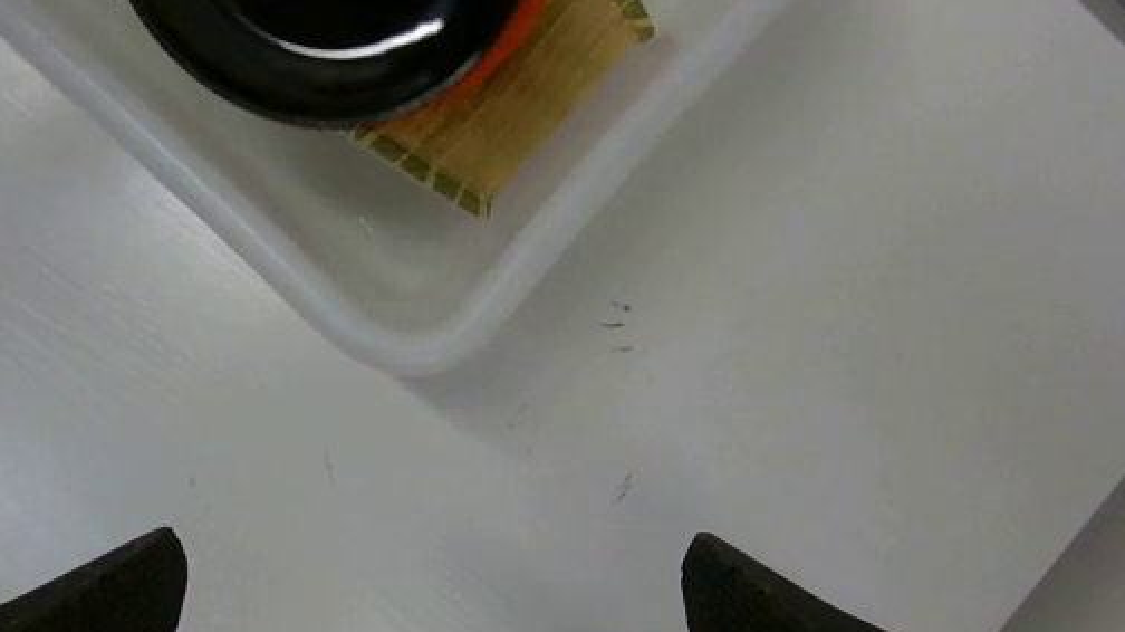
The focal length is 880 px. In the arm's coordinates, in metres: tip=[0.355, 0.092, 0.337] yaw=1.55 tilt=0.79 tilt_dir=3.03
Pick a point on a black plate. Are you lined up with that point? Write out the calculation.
Black plate: pixel (320, 16)
Spot straight below the gripper: (406, 418)
Offset right in the image ≈ -0.032 m
Offset up in the image ≈ 0.150 m
Image right, in the arm's axes = (cos(yaw), sin(yaw)) = (cos(1.55), sin(1.55)) = (0.021, 1.000)
Image up, in the arm's axes = (-sin(yaw), cos(yaw)) = (-1.000, 0.021)
Move = offset right * image right + offset up * image up = -0.032 * (0.021, 1.000) + 0.150 * (-1.000, 0.021) = (-0.151, -0.029) m
Target = tip + move = (0.355, 0.092) + (-0.151, -0.029) = (0.204, 0.063) m
Length of the move = sqrt((-0.151)^2 + (-0.029)^2) = 0.154 m
Lined up (within 0.02 m)? 0.154 >= 0.02, so no
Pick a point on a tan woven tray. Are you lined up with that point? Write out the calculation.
Tan woven tray: pixel (463, 146)
Spot straight below the gripper: (406, 418)
Offset right in the image ≈ 0.028 m
Offset up in the image ≈ 0.137 m
Image right, in the arm's axes = (cos(yaw), sin(yaw)) = (cos(1.55), sin(1.55)) = (0.021, 1.000)
Image up, in the arm's axes = (-sin(yaw), cos(yaw)) = (-1.000, 0.021)
Move = offset right * image right + offset up * image up = 0.028 * (0.021, 1.000) + 0.137 * (-1.000, 0.021) = (-0.136, 0.031) m
Target = tip + move = (0.355, 0.092) + (-0.136, 0.031) = (0.219, 0.123) m
Length of the move = sqrt((-0.136)^2 + 0.031^2) = 0.139 m
Lined up (within 0.02 m)? 0.139 >= 0.02, so no
